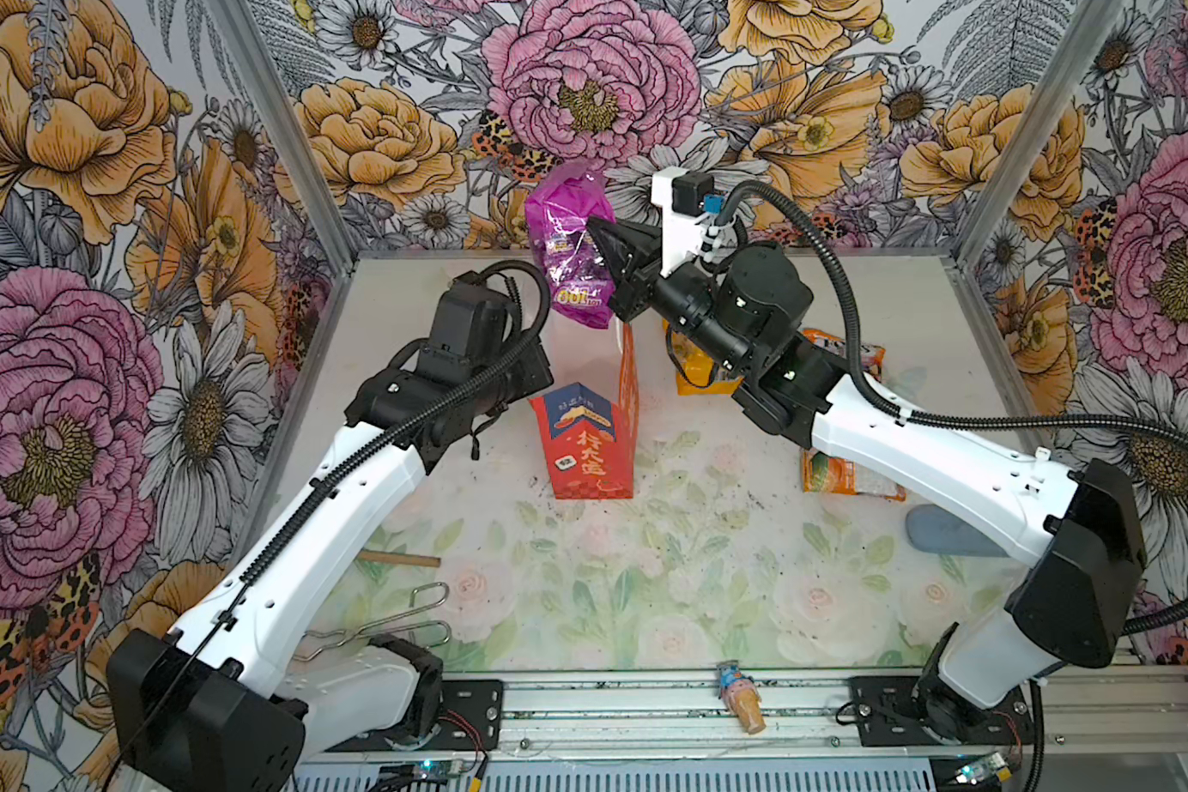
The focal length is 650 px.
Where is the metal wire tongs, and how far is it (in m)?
(365, 630), 0.814 m
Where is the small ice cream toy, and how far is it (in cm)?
(742, 695), 74.4 cm
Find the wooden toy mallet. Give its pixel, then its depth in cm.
(366, 556), 86.3 cm
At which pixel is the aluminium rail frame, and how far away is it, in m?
(773, 740), 0.748 m
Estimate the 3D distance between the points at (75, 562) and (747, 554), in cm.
75.8
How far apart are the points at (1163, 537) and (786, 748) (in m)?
0.549
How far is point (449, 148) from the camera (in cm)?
109.8
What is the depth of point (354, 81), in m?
1.004
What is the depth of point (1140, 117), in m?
0.863
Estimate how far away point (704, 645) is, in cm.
80.9
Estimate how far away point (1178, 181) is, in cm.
80.0
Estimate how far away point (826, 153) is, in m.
1.108
